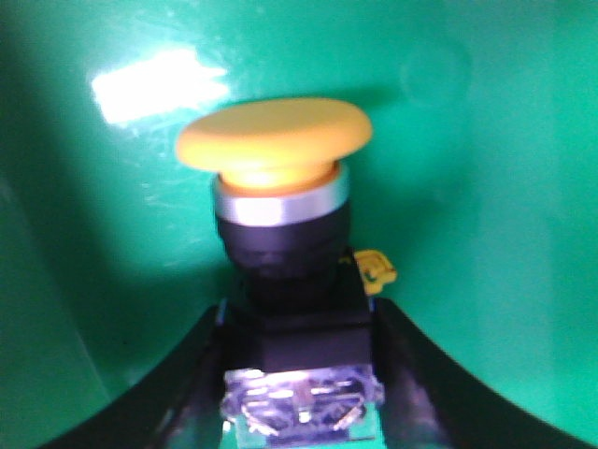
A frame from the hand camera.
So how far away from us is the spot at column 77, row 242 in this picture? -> Somewhere near 0.12 m.
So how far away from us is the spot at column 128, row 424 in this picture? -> Somewhere near 0.07 m.
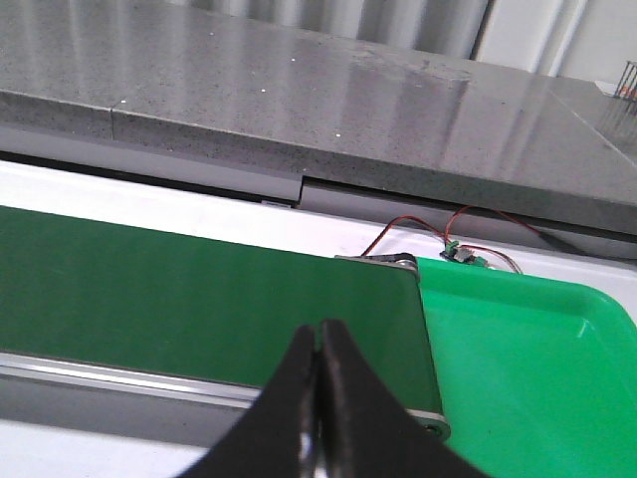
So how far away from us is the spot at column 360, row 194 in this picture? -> Somewhere near 0.62 m.
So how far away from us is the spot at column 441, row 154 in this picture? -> Somewhere near 0.62 m.
